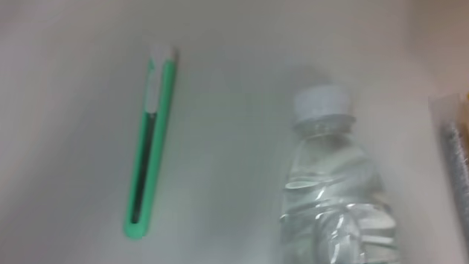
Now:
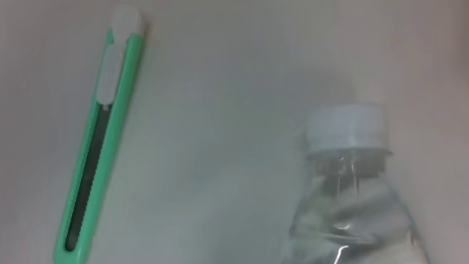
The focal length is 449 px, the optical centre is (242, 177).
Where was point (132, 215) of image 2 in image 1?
[178, 193]
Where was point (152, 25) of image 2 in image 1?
[180, 52]
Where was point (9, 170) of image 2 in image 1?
[86, 170]
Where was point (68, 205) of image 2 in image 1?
[131, 189]
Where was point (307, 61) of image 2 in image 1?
[297, 64]
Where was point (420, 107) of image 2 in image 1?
[385, 87]
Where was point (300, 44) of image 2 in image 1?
[290, 52]
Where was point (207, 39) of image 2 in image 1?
[221, 57]
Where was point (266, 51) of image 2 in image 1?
[266, 60]
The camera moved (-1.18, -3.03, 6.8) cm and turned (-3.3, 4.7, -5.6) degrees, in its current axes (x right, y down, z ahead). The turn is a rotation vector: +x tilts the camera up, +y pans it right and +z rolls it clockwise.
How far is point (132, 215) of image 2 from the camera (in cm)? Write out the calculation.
Match in image 1: (178, 193)
Lens distortion: small
Without the rotation = (178, 193) rotated by (3.3, -4.7, 5.6) degrees = (140, 159)
Shift in y = 159 - 215 = -56 px
Pixels from centre = 159 - 177 = -18 px
Depth = (focal length × move down - pixels from centre × move ahead) / shift = (449 × (-3.03) - (-18) × 6.8) / (-56) = (-1360.47 - (-122.4)) / (-56) = -1238.07 / (-56) = 22.1 cm
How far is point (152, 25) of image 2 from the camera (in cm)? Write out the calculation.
Match in image 1: (180, 52)
Lens distortion: small
Without the rotation = (180, 52) rotated by (3.3, -4.7, 5.6) degrees = (155, 14)
Shift in y = 14 - 25 = -11 px
Pixels from centre = 14 - 177 = -163 px
Depth = (focal length × move down - pixels from centre × move ahead) / shift = (449 × (-3.03) - (-163) × 6.8) / (-11) = (-1360.47 - (-1108.4)) / (-11) = -252.07 / (-11) = 22.9 cm
